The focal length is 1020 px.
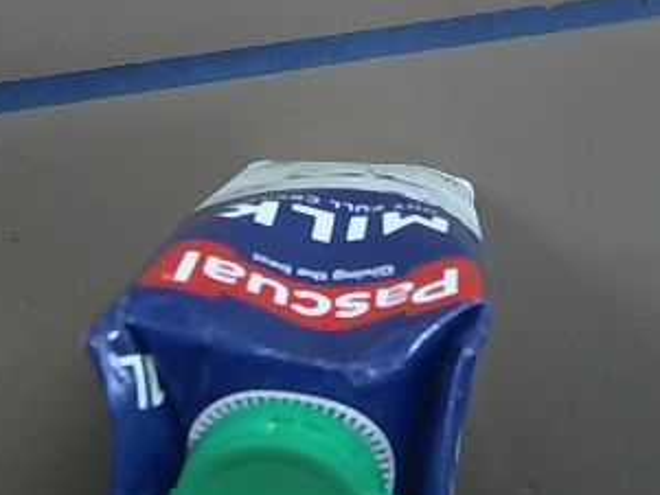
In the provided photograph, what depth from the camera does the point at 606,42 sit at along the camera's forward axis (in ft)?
1.060

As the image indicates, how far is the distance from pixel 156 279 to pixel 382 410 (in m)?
0.042

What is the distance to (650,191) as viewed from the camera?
13.07 inches

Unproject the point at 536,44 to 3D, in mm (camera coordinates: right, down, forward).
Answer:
(67, -66, 325)

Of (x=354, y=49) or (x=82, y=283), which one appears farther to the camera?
(x=82, y=283)

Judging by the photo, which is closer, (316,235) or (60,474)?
(316,235)

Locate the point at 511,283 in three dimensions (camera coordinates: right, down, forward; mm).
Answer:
(61, 12, 342)

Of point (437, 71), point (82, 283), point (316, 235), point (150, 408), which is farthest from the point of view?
point (82, 283)

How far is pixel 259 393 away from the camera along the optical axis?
0.522ft

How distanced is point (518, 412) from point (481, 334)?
197mm

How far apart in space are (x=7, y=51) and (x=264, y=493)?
227 mm

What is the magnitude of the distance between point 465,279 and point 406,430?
1.08 inches

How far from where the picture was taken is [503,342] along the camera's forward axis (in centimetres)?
34.6

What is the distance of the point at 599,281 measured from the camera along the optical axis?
340 mm

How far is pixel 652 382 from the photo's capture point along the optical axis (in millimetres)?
345

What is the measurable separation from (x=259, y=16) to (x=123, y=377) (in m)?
0.195

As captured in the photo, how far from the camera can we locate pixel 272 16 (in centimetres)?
32.9

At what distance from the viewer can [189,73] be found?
33.4 cm

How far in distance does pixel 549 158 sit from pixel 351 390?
0.194 m

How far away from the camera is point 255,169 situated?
12.79 inches

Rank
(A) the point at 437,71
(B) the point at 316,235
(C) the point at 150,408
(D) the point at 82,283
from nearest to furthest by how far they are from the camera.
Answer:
(C) the point at 150,408 < (B) the point at 316,235 < (A) the point at 437,71 < (D) the point at 82,283

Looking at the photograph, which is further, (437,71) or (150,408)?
(437,71)

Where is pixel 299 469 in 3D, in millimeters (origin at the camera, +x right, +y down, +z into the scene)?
(-4, 32, 154)
